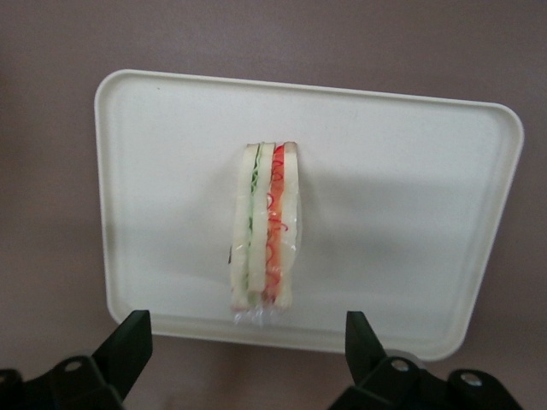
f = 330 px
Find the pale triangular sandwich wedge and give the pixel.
263,227
